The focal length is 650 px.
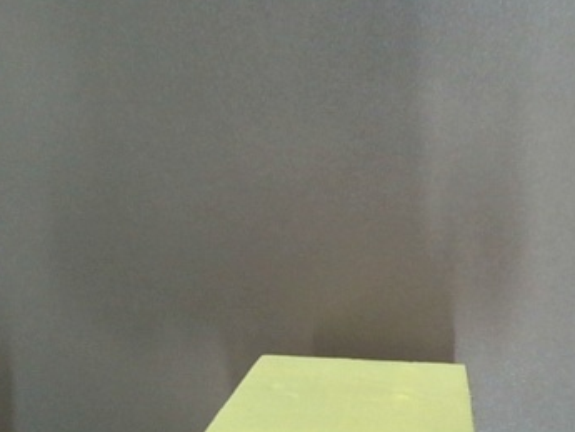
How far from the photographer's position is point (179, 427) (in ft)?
0.697

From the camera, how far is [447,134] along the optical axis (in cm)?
19.3

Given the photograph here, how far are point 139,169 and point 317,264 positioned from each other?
6.2 cm

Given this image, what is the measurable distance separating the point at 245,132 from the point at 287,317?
5.8cm

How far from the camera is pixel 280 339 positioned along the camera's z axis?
20.5 centimetres

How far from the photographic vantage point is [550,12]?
0.186 metres

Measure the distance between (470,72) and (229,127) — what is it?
0.245 feet

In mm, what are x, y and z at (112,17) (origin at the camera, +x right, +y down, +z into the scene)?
(-51, -59, 210)

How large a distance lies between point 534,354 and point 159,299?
12.0cm

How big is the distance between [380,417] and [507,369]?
0.070m

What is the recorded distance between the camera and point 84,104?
0.699ft

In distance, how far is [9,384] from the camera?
22.3cm

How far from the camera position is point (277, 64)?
7.93 inches

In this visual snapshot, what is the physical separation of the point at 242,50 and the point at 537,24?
0.088 metres

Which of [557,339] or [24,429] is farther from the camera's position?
[24,429]

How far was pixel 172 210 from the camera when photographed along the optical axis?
210 mm

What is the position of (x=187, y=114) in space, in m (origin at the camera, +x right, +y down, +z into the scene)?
(-0.030, -0.030, 0.207)

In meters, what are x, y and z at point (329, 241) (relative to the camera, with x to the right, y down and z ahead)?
(0.013, 0.008, 0.201)

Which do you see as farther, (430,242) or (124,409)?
(124,409)

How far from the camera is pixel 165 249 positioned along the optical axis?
211 millimetres

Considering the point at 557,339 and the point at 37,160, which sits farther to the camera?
the point at 37,160
